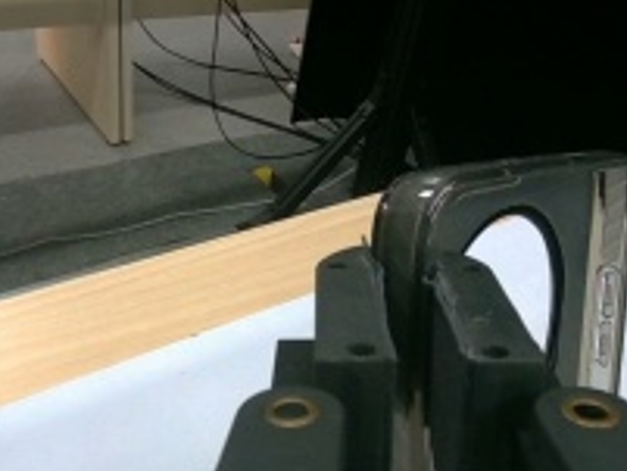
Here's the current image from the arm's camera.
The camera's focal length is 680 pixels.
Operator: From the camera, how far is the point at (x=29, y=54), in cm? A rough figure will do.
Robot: 215 cm
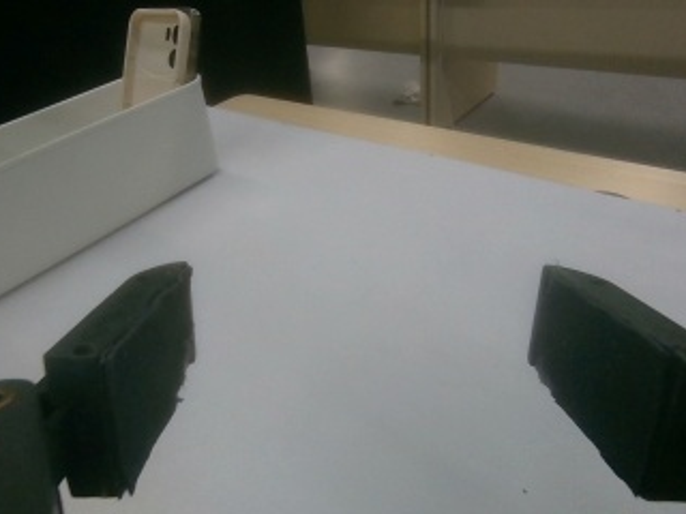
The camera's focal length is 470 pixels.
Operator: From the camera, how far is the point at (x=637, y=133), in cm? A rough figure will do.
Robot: 183 cm
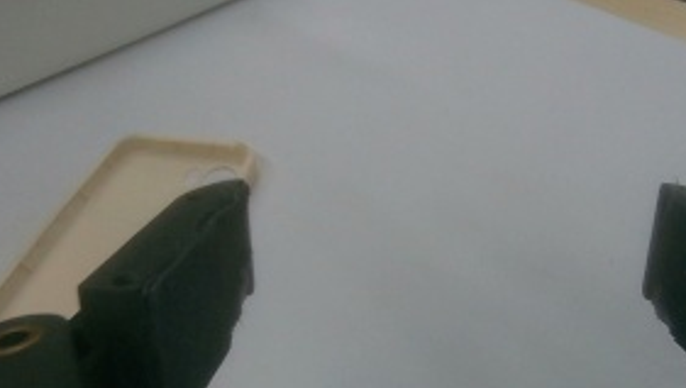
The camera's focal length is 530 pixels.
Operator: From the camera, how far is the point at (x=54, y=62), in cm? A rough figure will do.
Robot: 35 cm
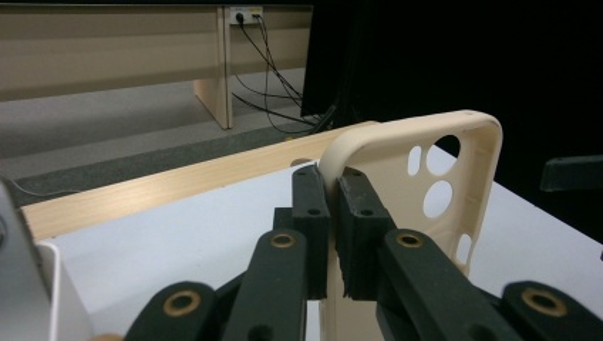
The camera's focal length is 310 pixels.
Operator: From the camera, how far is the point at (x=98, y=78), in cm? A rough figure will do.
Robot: 140 cm
